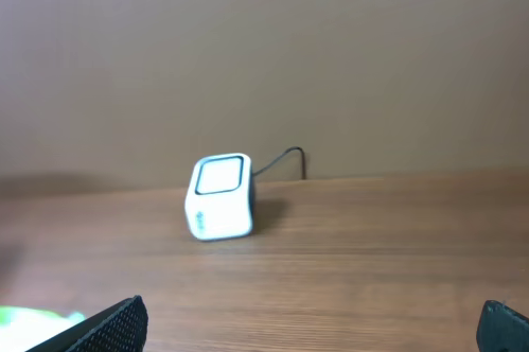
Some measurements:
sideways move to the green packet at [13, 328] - 29.2 cm left.
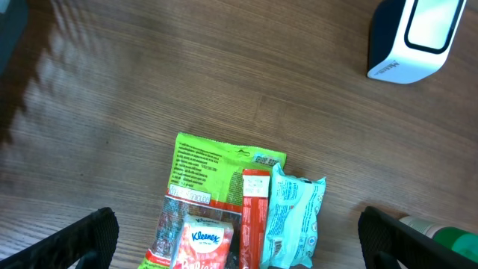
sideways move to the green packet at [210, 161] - 3.4 cm left.
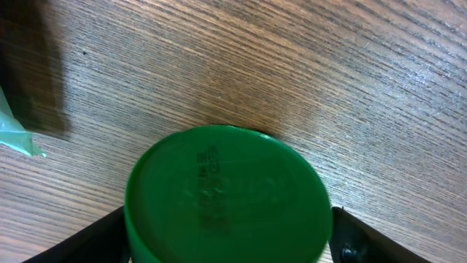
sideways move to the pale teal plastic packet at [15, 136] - 8.9 cm left.
